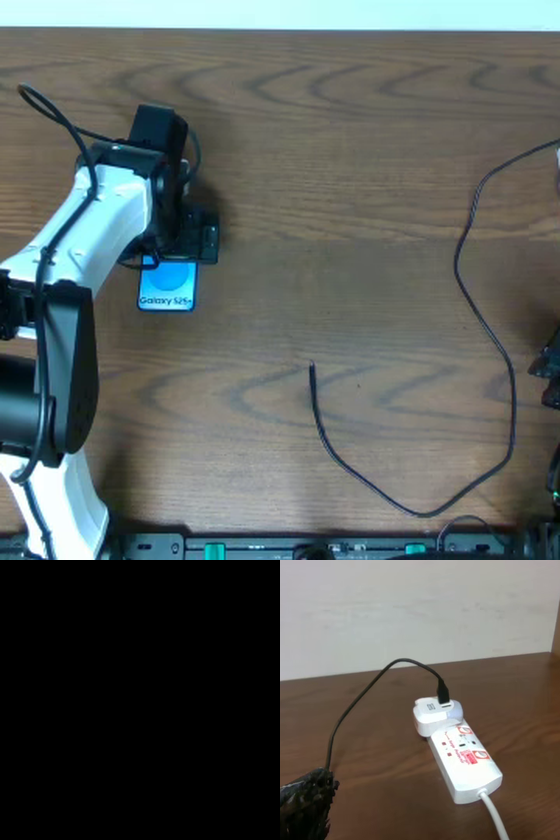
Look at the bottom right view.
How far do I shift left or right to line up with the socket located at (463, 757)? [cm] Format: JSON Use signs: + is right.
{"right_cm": 1.2}
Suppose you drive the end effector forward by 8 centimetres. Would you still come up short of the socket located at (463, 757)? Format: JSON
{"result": true}
